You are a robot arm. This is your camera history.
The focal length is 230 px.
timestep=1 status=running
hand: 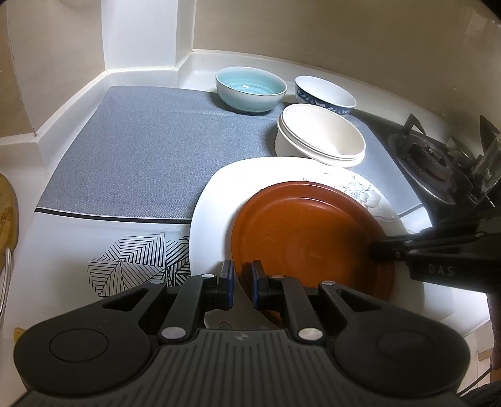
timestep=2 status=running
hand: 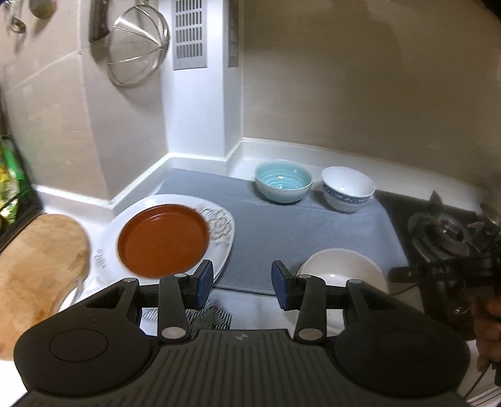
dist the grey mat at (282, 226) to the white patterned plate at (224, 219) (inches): 4.3
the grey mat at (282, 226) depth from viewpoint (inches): 16.5
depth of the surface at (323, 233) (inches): 15.9
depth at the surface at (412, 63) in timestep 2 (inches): 15.6
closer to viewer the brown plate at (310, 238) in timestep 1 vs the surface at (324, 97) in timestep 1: brown plate at (310, 238) in timestep 1
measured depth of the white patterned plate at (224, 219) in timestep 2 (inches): 14.7
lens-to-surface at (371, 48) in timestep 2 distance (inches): 16.3
